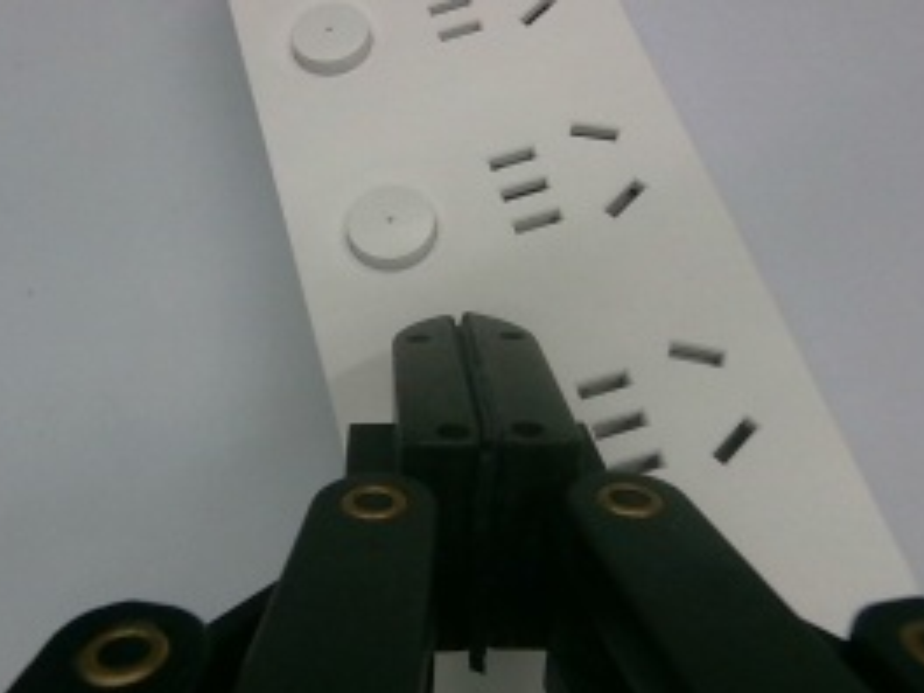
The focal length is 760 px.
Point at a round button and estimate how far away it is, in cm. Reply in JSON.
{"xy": [393, 225], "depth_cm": 12.5}
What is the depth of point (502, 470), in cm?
8.1
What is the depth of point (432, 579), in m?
0.067
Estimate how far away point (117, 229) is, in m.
0.171
